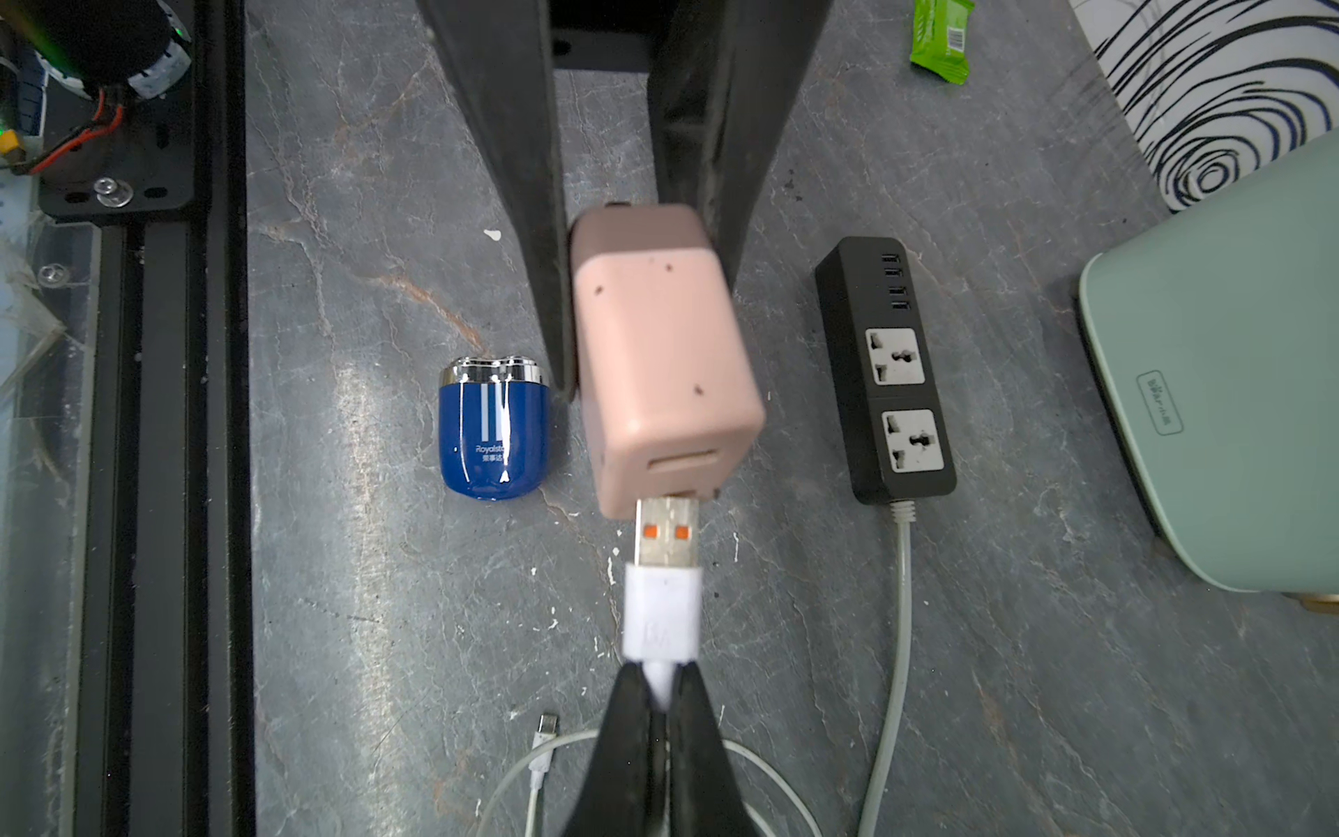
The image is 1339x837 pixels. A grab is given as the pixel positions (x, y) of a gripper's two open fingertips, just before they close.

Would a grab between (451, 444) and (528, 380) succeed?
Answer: No

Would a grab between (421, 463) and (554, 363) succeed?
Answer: Yes

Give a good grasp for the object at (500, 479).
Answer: [[425, 435], [568, 433]]

